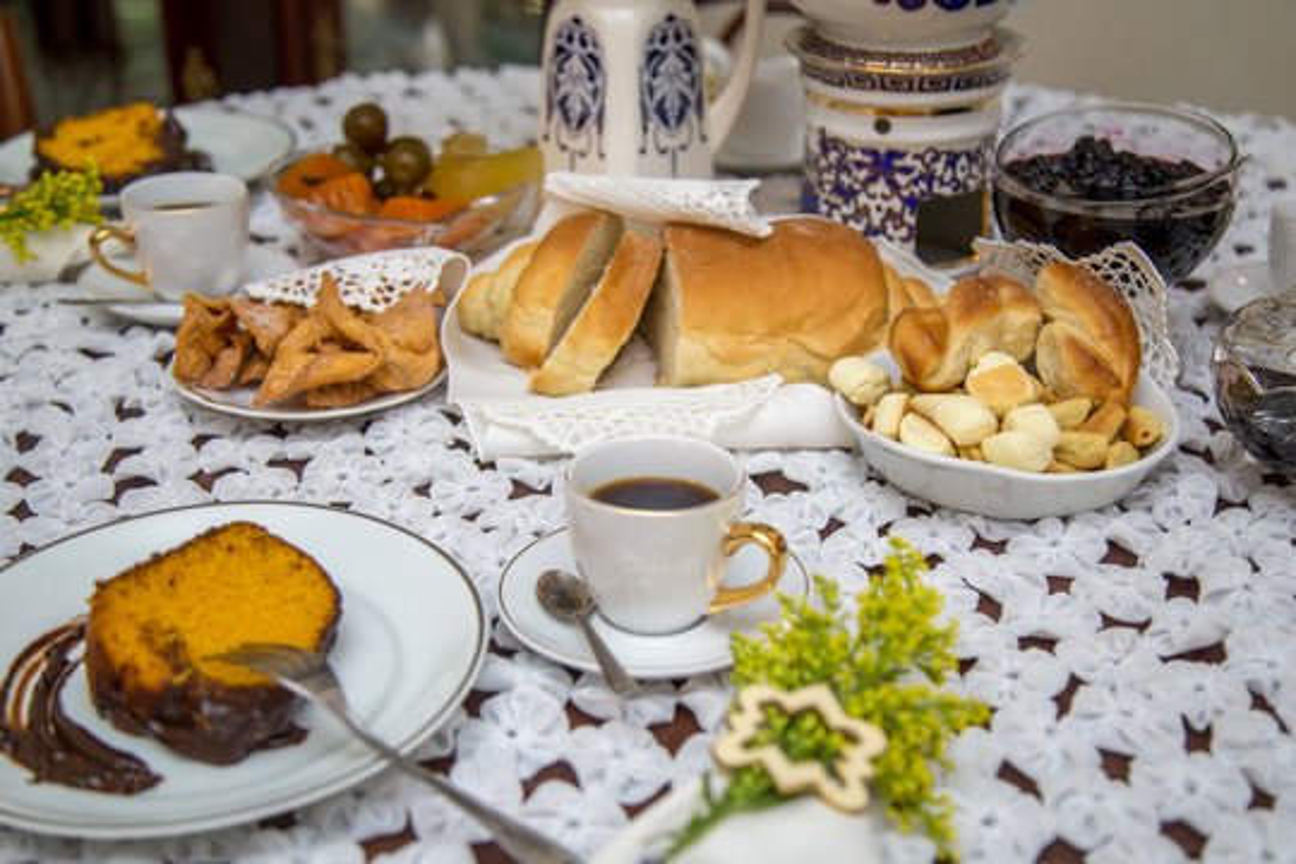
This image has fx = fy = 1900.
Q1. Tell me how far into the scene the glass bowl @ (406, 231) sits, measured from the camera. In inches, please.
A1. 47.5

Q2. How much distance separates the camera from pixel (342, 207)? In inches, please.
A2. 48.4

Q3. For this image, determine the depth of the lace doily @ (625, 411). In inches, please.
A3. 41.2

